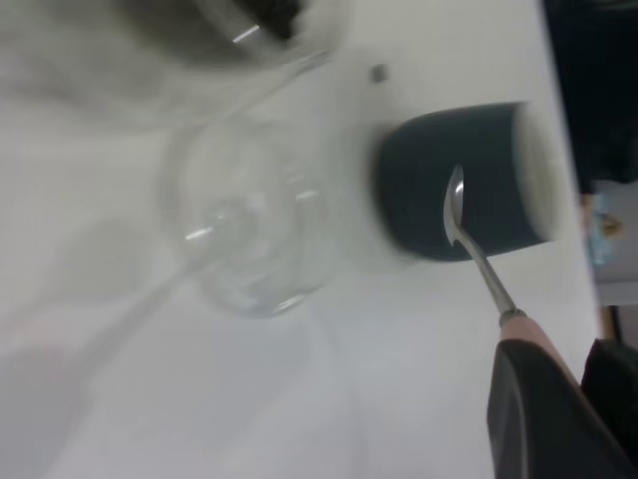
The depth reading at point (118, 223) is 22 cm.
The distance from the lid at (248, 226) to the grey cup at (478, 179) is 13 cm.
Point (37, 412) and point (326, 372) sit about 16 cm from each other.
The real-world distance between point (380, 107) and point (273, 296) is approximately 17 cm.
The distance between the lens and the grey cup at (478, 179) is 33 cm.
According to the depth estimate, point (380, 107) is 40 cm from the camera.
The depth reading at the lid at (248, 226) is 28 cm.
